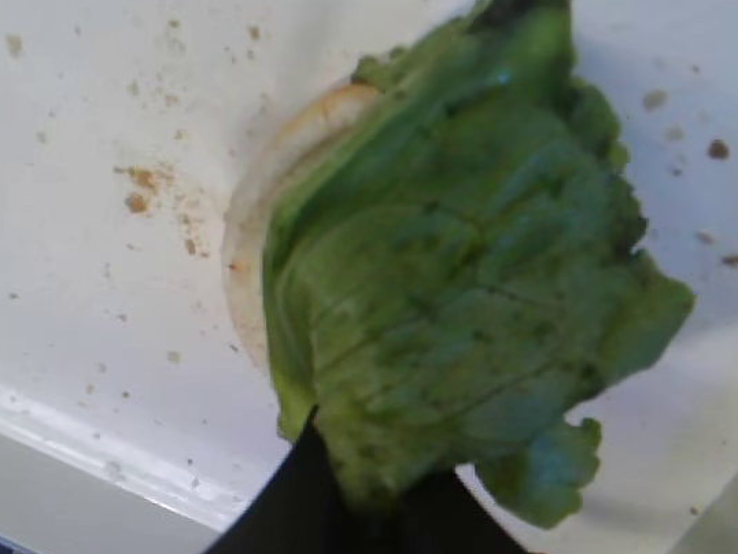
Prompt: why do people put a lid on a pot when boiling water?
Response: It traps heat so the water boils faster.

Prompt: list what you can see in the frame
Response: A green lettuce leaf, a pale round item partly under it, brown crumbs, a white tray-like surface and dark gripper tips.

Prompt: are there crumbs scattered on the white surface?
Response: Yes, brown ones.

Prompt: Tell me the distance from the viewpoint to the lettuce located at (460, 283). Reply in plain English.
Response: Its depth is about 9.5 centimeters.

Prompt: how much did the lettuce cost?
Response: Can't tell from a photo.

